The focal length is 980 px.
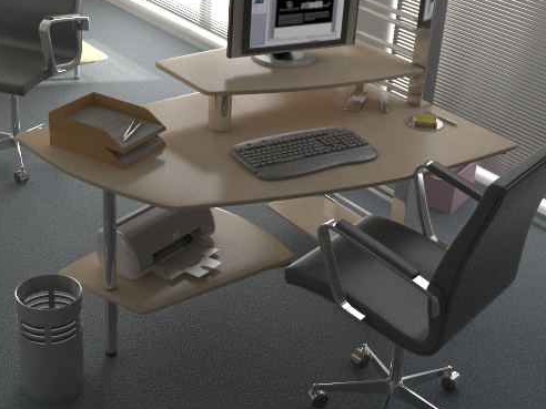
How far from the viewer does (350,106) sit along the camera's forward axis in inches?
145

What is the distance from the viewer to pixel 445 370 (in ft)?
11.1

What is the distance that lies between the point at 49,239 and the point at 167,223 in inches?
33.9

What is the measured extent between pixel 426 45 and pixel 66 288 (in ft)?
5.12

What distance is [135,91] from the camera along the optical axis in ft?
18.4

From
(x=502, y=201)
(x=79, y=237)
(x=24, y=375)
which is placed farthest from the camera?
(x=79, y=237)

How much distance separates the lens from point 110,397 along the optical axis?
3.26m

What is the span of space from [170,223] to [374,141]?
30.4 inches

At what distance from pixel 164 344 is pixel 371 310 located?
0.96 metres

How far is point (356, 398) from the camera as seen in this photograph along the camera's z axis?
3.34 metres

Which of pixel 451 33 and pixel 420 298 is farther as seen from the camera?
pixel 451 33

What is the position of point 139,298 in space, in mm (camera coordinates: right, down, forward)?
(-445, 314, 3279)

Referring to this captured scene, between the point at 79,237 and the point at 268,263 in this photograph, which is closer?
the point at 268,263

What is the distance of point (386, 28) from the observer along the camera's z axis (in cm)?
502

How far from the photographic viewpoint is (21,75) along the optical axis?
424 centimetres

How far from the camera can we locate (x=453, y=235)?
437cm

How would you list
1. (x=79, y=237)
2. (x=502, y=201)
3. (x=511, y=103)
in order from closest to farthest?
(x=502, y=201) < (x=79, y=237) < (x=511, y=103)

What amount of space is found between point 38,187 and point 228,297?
1.22 meters

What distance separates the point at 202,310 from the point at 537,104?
183 cm

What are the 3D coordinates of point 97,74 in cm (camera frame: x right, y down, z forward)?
(-104, -77, 579)

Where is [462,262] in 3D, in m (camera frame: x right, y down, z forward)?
(0.50, 0.15, 2.61)

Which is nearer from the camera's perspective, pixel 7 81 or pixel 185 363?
pixel 185 363

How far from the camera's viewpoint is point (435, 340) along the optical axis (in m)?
2.76
